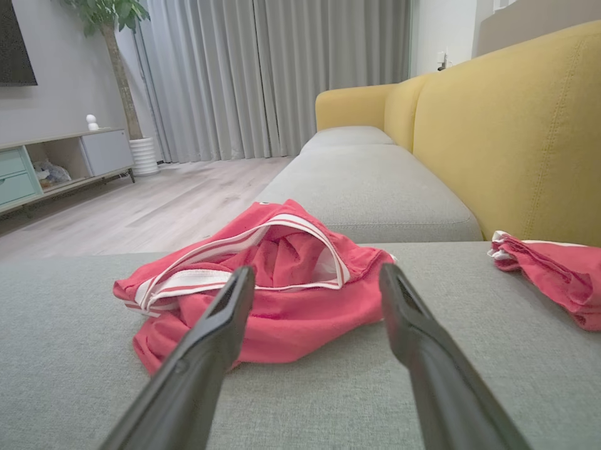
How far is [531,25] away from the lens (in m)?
1.06

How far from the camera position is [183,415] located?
5.9 cm

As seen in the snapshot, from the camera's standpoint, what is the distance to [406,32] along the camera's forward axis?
3235 millimetres

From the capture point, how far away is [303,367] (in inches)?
9.08

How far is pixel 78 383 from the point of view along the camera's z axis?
0.780ft

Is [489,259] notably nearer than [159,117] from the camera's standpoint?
Yes

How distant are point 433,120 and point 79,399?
49.10 inches

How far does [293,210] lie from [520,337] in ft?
0.73

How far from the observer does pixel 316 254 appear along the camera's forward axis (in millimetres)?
262

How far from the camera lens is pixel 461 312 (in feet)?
0.91

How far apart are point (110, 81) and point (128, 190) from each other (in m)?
1.31

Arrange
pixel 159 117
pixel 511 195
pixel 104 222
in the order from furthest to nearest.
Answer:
pixel 159 117, pixel 104 222, pixel 511 195

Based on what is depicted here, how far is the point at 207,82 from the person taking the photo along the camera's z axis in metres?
3.67

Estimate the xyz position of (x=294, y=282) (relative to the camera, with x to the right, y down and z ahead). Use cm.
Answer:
(-0.5, 4.8, 25.5)

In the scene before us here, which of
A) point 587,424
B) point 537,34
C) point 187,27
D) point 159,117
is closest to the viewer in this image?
point 587,424

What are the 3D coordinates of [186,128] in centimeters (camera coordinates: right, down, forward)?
(-137.5, -116.1, 387.3)

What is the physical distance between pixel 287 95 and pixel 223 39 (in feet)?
2.90

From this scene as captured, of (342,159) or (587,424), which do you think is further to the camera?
(342,159)

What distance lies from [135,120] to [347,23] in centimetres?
238.3

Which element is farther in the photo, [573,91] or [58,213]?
[58,213]

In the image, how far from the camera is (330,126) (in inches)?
117.52

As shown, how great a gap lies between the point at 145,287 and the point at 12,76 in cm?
292.2

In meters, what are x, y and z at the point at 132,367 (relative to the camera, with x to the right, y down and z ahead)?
(-0.138, 0.118, 0.248)
